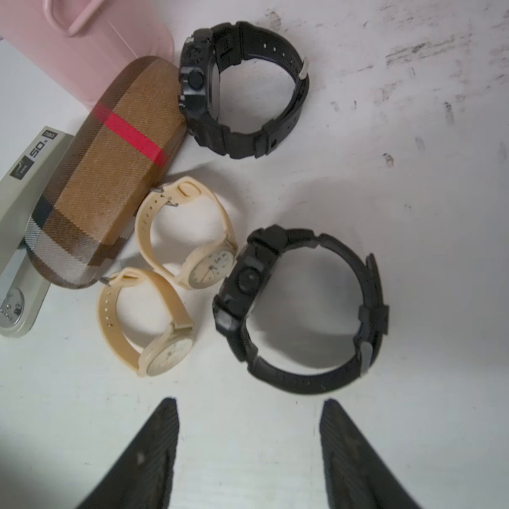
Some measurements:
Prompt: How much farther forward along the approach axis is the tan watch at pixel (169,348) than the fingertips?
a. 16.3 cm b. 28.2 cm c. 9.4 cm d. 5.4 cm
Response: d. 5.4 cm

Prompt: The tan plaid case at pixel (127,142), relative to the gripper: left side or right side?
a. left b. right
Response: a. left

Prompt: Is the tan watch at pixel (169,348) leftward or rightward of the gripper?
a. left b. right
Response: a. left

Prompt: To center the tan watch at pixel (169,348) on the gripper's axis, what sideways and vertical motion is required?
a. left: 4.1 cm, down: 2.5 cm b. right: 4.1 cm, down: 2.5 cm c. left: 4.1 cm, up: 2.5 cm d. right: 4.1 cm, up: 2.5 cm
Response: a. left: 4.1 cm, down: 2.5 cm

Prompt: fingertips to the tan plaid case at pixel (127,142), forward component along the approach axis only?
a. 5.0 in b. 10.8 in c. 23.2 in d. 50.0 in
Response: a. 5.0 in

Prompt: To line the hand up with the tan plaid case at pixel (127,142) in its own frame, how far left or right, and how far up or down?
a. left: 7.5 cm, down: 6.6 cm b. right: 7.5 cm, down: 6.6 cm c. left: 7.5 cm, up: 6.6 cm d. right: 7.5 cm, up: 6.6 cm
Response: c. left: 7.5 cm, up: 6.6 cm

